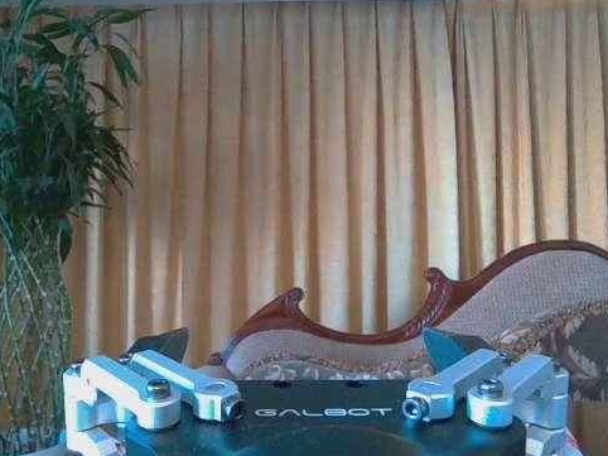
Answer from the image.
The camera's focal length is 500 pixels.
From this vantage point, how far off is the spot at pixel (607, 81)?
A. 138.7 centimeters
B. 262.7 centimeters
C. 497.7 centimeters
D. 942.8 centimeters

B. 262.7 centimeters

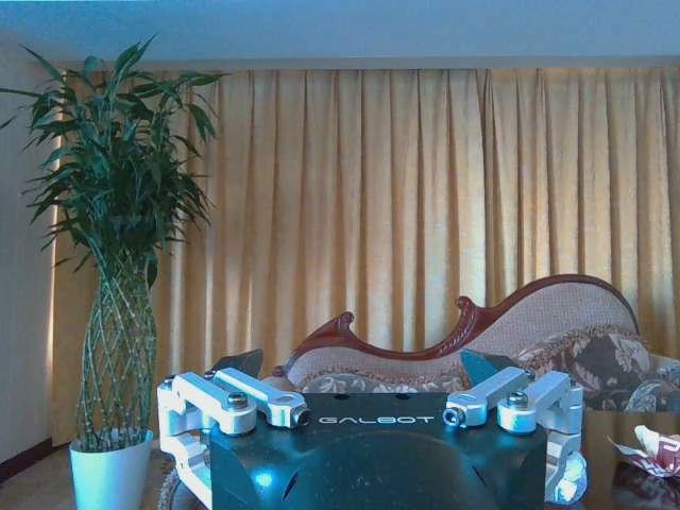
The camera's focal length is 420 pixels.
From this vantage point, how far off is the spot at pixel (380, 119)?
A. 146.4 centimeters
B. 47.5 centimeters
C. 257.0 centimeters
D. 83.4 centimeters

C. 257.0 centimeters

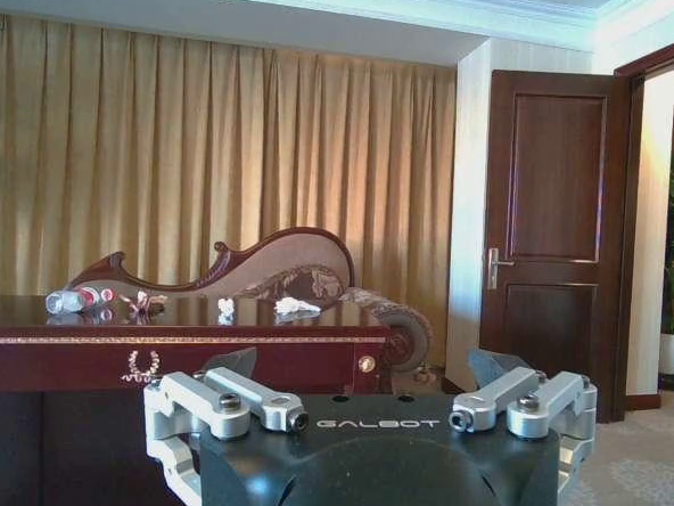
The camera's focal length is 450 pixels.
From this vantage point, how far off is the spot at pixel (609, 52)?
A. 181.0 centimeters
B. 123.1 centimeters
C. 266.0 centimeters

C. 266.0 centimeters

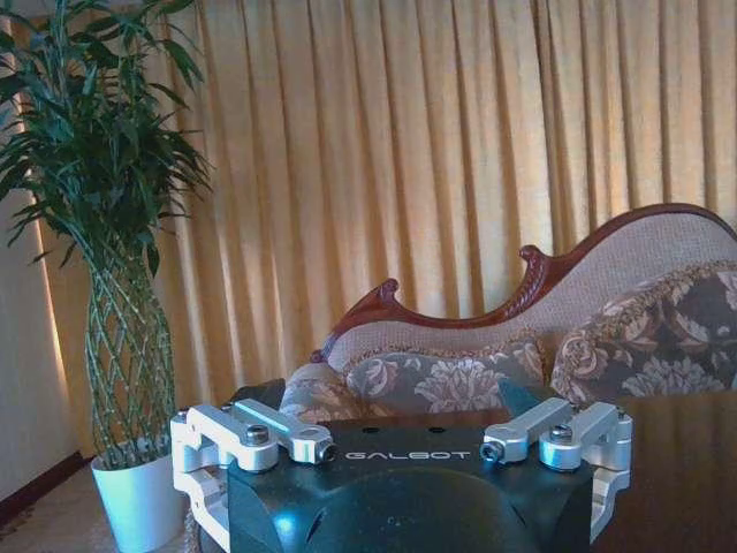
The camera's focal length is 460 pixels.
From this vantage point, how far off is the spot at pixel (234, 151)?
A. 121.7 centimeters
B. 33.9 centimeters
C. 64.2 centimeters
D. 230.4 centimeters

D. 230.4 centimeters

